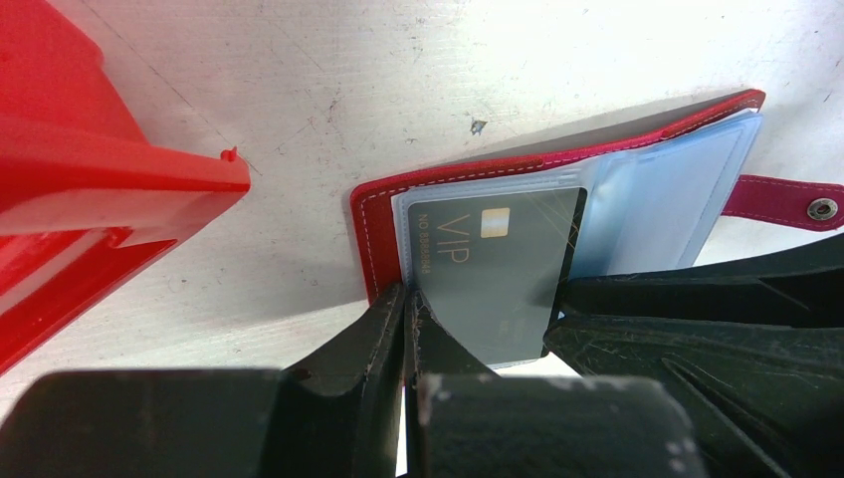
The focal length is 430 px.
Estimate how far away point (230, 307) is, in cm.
13.1
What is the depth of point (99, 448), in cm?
2.9
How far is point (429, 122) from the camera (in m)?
0.117
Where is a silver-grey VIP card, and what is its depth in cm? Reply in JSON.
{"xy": [494, 243], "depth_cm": 14.4}
